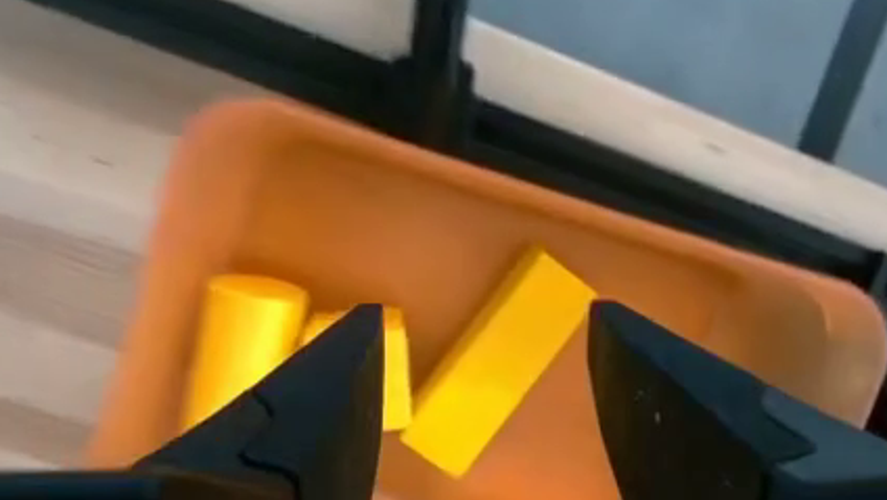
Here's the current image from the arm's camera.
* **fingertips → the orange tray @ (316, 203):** 126 mm.
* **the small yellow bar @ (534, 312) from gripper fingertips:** 116 mm.
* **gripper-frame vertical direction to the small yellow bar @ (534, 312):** Down.
